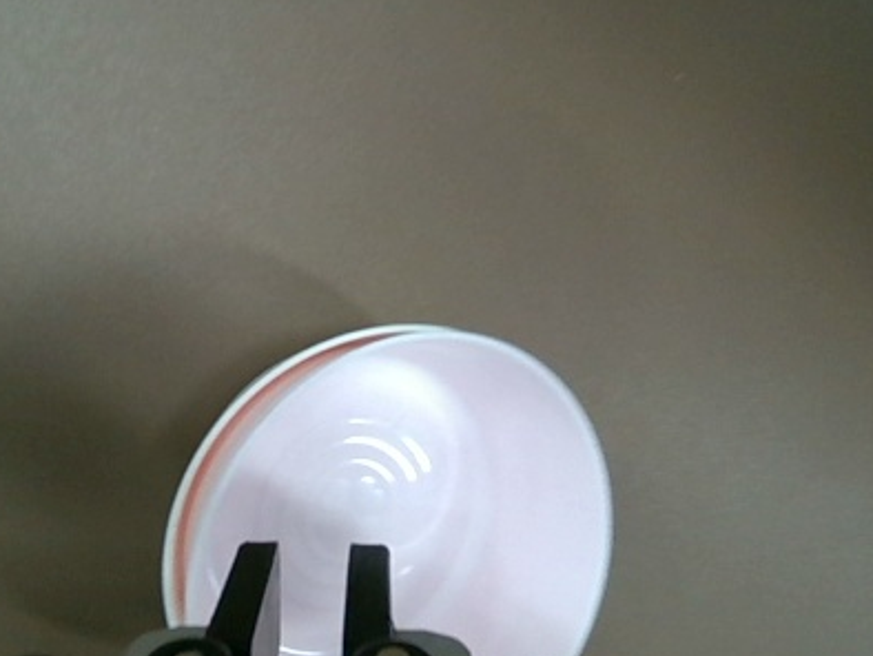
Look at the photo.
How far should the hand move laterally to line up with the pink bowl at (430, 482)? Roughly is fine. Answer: 0.03 m right.
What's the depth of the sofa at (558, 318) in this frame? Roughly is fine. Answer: No sofa in this image.
